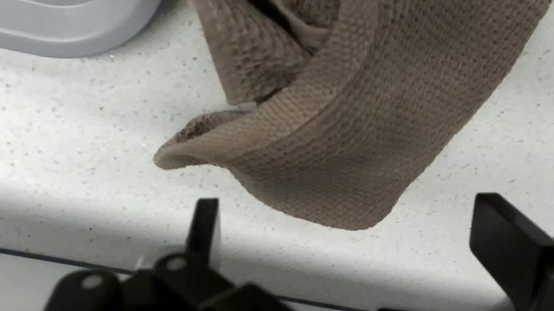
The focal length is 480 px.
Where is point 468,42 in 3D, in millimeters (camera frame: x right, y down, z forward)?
(89, -53, 228)

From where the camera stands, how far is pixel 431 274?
449mm

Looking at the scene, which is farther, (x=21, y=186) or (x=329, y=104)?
(x=21, y=186)

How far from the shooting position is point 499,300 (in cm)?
49.6

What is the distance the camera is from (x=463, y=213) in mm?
386

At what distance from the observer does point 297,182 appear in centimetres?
24.2

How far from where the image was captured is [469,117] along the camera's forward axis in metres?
0.255

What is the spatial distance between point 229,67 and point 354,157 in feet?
0.253

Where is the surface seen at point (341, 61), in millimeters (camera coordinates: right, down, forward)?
(24, -35, 179)

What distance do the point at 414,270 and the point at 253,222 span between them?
0.555 feet

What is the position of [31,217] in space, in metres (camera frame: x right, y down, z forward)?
(-0.180, 0.046, 0.343)

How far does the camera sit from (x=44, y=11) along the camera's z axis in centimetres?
22.9

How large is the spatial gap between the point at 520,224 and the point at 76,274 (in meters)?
0.117

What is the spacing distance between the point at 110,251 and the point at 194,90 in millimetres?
176

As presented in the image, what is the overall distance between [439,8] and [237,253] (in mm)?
259

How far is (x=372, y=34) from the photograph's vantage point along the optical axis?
0.179m

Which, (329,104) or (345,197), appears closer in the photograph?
(329,104)

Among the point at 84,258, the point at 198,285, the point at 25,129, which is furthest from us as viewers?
the point at 84,258

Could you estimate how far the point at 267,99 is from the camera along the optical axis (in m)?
0.204

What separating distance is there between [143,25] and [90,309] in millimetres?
164

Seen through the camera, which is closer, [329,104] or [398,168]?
[329,104]

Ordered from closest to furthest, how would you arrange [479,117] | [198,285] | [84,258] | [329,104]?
[198,285], [329,104], [479,117], [84,258]

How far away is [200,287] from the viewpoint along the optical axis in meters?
0.100
